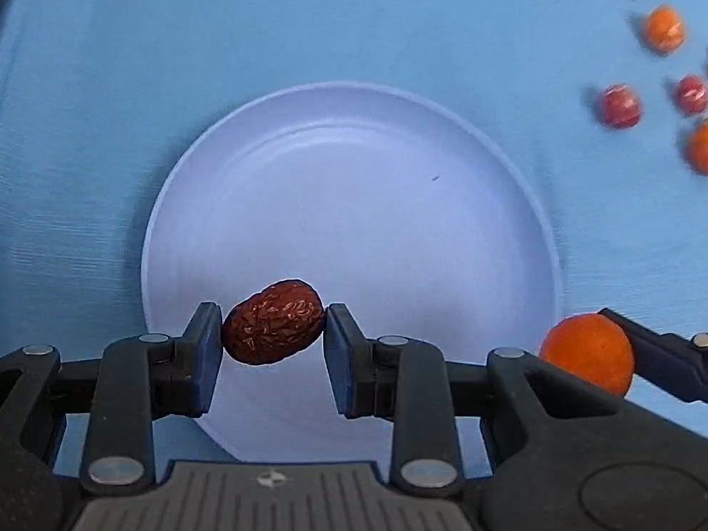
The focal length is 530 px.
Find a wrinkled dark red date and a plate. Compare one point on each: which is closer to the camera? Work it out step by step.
Wrinkled dark red date: pixel (277, 321), depth ≈ 14.2 cm
Plate: pixel (364, 191), depth ≈ 27.0 cm
Depths: 14.2 < 27.0
Answer: wrinkled dark red date
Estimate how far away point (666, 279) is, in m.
0.270
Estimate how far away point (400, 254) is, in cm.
25.9
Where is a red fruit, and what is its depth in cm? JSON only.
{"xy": [618, 101], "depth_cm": 30.4}
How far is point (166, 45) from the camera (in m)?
0.303
